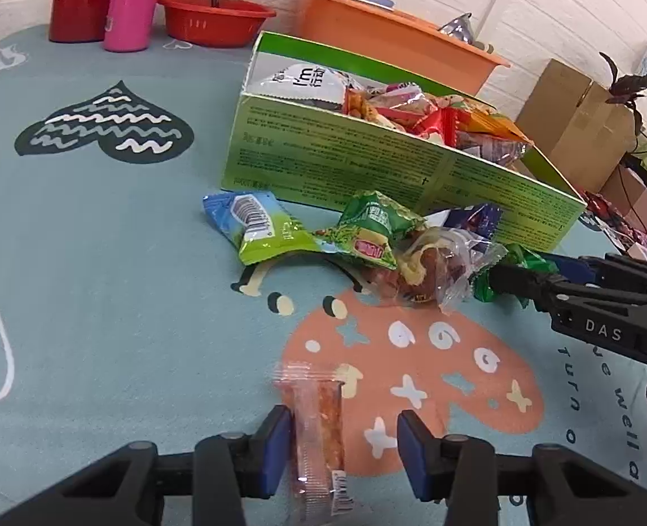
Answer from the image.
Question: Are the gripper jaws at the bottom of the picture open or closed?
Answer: The gripper jaws at the bottom are open.

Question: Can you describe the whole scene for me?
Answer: A green box filled with colourful snack packets sits on a blue-green mat with printed cartoon shapes, and more packets lie in front of it. Black gripper jaws reach in from the bottom edge, and another black gripper comes in from the right. Behind the box are red and orange plastic containers, a cardboard box and a white brick-patterned wall.

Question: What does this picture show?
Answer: Robot grippers are reaching toward wrapped snacks on a blue-green patterned mat, with a green box of more snacks behind them.

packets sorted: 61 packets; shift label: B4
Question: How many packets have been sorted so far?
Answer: So far, 61 packets have been sorted.

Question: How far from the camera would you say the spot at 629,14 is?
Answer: 698mm.

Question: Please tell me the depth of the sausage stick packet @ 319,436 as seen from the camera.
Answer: 142mm.

